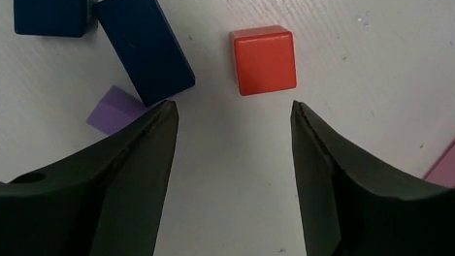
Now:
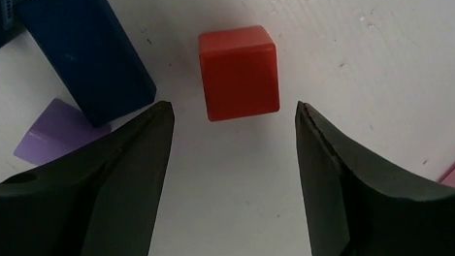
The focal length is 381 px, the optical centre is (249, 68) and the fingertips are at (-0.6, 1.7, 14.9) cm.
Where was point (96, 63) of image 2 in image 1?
[151, 51]
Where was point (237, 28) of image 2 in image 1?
[260, 27]
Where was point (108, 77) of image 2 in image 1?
[159, 62]
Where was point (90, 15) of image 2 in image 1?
[149, 13]
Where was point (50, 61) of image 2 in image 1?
[115, 49]
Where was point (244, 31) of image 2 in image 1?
[266, 28]
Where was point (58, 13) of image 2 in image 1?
[125, 11]
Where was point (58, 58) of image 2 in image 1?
[122, 47]
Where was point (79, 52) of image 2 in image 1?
[138, 43]
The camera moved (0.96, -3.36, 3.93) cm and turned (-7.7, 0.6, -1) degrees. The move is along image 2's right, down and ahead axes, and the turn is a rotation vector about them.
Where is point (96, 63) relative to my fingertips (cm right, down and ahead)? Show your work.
In image 1: (151, 51)
Lens distortion: small
Without the rotation = (151, 51) rotated by (7.7, -0.6, 1) degrees = (146, -3)
Disparity in y = -3 - 63 = -66 px
Pixels from centre = -3 - 68 = -71 px
Depth = (focal length · move down - pixels from centre · move ahead) / disparity = (381 · (-3.36) - (-71) · 3.93) / (-66) = (-1280.16 - (-279.03)) / (-66) = -1001.13 / (-66) = 15.2 cm
Right of the camera = (x - centre x) · depth / focal length = (96 - 249) · 15.2 / 381 = -6.1 cm
Down from the camera = (y - centre y) · depth / focal length = (63 - 68) · 15.2 / 381 = -0.2 cm
From the fingertips = (right, down, depth) - fingertips = (-6.1, -0.2, 15.2) - (-0.6, 1.7, 14.9) = (-5.5, -1.9, 0.3) cm
If I closed now, would that point be between the fingertips? no
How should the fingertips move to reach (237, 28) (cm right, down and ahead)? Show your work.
In image 1: (260, 27)
Lens distortion: small
Without the rotation = (260, 27) rotated by (7.7, -0.6, 1) degrees = (257, -26)
Disparity in y = -26 - 28 = -54 px
Pixels from centre = -26 - 68 = -94 px
Depth = (focal length · move down - pixels from centre · move ahead) / disparity = (381 · (-3.36) - (-94) · 3.93) / (-54) = (-1280.16 - (-369.42)) / (-54) = -910.74 / (-54) = 16.9 cm
Right of the camera = (x - centre x) · depth / focal length = (237 - 249) · 16.9 / 381 = -0.5 cm
Down from the camera = (y - centre y) · depth / focal length = (28 - 68) · 16.9 / 381 = -1.8 cm
From the fingertips = (right, down, depth) - fingertips = (-0.5, -1.8, 16.9) - (-0.6, 1.7, 14.9) = (0.1, -3.5, 2.0) cm
If I closed now, would that point be between the fingertips? no
